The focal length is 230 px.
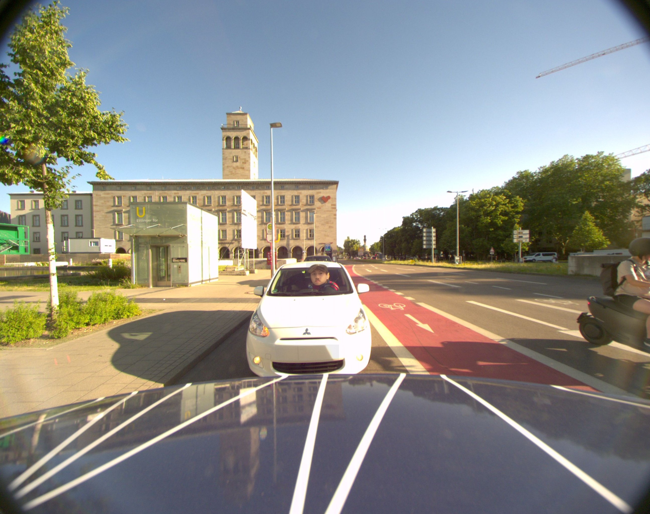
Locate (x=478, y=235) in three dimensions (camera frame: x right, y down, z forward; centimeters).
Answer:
(3785, -598, 5687)

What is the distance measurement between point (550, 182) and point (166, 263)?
8446 cm

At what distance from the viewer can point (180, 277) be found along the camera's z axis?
11307mm

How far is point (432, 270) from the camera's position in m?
21.7

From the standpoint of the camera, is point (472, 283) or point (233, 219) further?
point (233, 219)

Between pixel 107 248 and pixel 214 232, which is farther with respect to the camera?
pixel 107 248

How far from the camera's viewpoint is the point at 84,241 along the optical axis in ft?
145

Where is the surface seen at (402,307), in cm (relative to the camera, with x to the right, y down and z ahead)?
(246, 153, 732)

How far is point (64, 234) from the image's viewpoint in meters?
58.3

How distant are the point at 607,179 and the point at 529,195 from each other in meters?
14.3

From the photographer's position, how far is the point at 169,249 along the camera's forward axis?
42.5ft

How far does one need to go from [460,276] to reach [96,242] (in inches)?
2558

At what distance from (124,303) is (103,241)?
5442 cm

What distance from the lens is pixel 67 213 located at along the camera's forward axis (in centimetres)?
5826

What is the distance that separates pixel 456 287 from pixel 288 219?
1918 inches

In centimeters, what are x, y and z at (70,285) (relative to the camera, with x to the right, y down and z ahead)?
(-1337, 137, 1192)

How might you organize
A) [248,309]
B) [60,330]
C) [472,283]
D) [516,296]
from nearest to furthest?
[60,330], [248,309], [516,296], [472,283]

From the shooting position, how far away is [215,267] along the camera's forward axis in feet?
46.9

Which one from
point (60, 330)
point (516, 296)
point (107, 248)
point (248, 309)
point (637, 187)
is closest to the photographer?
point (60, 330)

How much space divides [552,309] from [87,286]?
64.6ft

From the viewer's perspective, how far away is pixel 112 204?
55.0 meters

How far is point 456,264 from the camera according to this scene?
85.5 feet

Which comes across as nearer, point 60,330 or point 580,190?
point 60,330
